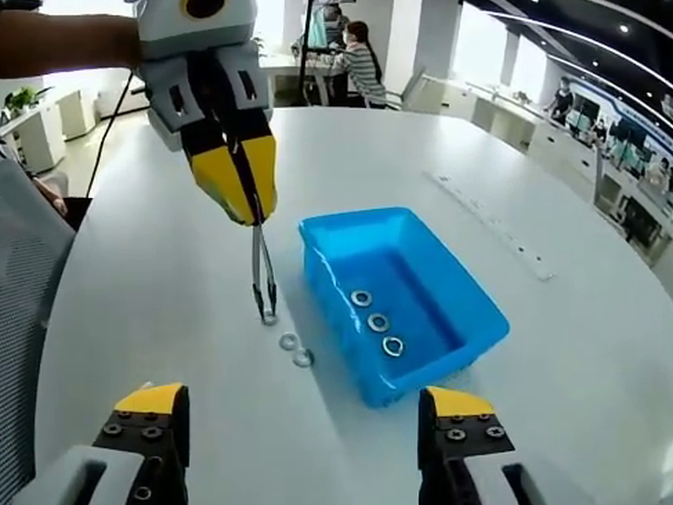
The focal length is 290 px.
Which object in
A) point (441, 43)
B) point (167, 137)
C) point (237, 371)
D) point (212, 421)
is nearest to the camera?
point (167, 137)

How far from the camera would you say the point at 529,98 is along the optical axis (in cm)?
383.2

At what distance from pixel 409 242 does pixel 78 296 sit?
0.352 metres

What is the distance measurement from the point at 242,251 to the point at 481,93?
337.9 cm

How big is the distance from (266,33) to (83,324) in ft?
12.505

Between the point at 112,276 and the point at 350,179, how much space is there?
357mm

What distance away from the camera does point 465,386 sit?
8.16 inches

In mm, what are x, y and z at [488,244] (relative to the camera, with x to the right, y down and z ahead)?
(212, -12, 368)

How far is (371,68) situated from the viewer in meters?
1.892

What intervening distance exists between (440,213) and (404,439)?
0.317 metres

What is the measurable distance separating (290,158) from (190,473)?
18.43 inches

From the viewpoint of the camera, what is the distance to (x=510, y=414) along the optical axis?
0.188 meters

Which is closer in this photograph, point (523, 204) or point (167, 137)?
point (167, 137)

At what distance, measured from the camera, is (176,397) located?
0.383 feet

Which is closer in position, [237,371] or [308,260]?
[237,371]

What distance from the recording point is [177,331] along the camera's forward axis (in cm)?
21.0

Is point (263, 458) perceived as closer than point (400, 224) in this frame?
Yes

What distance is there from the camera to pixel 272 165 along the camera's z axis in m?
0.157

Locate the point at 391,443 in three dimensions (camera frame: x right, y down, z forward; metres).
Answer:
(0.042, 0.131, 0.169)

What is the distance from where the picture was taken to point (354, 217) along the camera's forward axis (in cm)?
27.7

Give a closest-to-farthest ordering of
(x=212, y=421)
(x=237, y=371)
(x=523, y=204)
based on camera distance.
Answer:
(x=212, y=421) < (x=237, y=371) < (x=523, y=204)

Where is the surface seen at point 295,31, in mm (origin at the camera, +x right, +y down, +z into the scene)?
(-456, -2902, 2995)

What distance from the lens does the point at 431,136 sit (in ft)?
2.378
